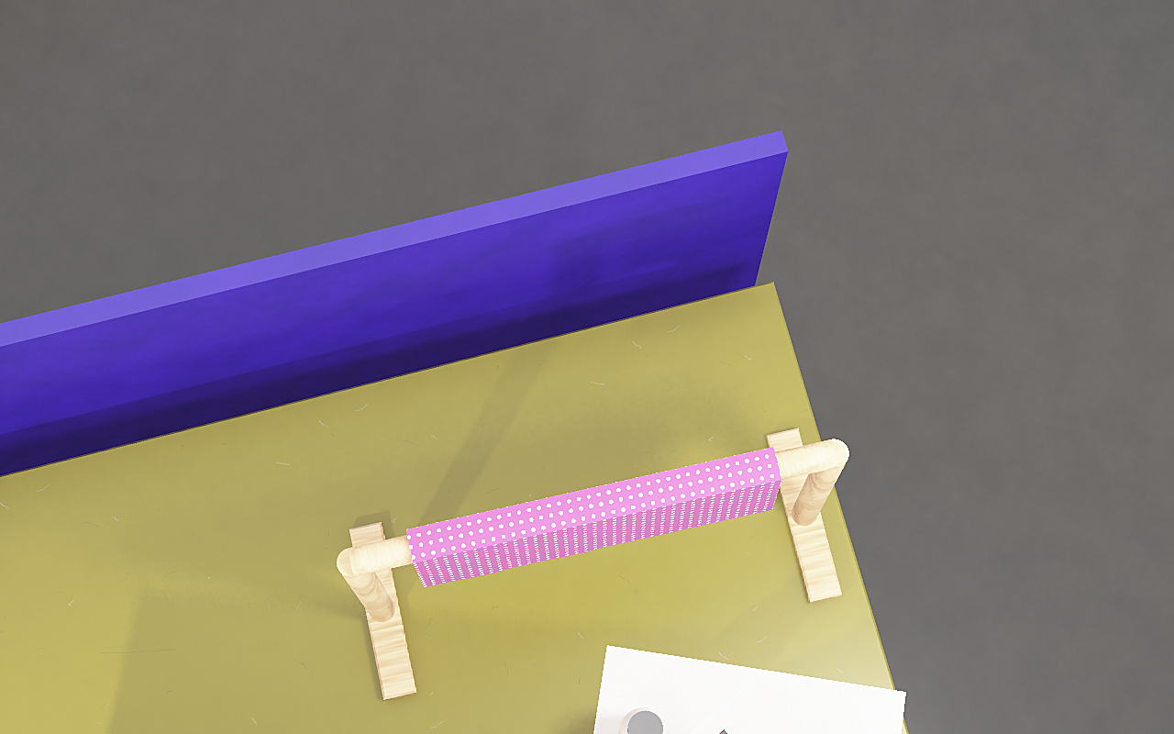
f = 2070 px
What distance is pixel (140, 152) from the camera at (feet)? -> 9.5 feet
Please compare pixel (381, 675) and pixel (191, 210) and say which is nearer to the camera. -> pixel (381, 675)
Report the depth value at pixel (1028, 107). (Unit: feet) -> 9.5 feet
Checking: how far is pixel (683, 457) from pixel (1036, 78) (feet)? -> 4.0 feet
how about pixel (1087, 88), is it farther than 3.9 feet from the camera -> yes
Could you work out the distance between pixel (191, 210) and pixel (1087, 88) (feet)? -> 4.1 feet
